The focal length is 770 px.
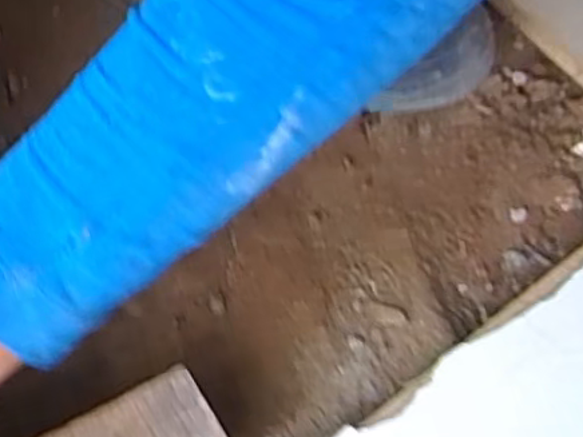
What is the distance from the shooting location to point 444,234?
0.429 meters

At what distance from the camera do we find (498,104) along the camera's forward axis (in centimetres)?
49.2

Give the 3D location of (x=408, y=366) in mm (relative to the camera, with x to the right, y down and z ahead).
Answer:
(53, 72, 379)

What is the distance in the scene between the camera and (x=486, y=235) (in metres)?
0.438

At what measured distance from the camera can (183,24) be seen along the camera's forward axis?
0.231 meters

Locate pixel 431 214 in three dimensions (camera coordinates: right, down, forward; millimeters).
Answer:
(71, 0, 435)

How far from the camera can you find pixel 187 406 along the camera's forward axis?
0.316 m

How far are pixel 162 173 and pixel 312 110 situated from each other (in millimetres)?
49

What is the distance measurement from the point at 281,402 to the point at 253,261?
2.96 inches

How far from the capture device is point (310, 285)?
396 mm

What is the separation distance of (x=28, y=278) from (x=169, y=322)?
146 mm

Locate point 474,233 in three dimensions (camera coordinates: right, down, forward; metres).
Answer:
(0.093, 0.010, 0.436)

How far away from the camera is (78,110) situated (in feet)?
0.787

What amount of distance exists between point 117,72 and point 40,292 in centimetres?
7.2

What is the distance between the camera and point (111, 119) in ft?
0.766

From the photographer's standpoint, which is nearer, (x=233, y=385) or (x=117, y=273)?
(x=117, y=273)

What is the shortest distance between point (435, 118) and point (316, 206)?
0.320 ft

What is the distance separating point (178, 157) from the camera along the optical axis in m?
0.230

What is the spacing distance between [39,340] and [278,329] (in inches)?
6.09
